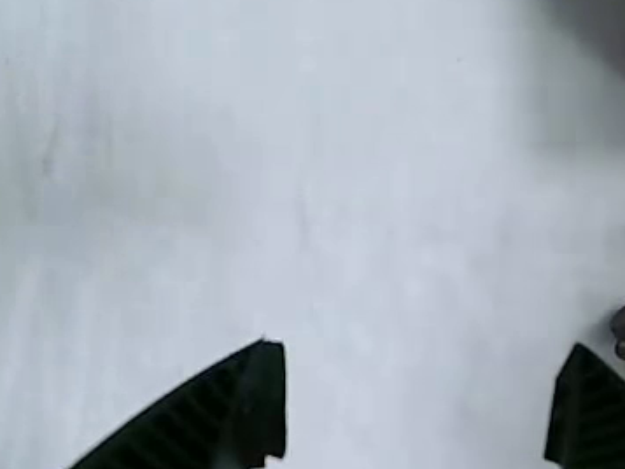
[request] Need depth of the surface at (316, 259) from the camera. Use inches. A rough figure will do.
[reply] 9 in
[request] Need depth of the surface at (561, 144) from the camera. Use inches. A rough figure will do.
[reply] 9 in
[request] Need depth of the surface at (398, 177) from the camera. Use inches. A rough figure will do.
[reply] 9 in
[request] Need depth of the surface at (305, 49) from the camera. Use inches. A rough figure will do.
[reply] 9 in
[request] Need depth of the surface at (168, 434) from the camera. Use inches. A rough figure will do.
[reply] 4 in
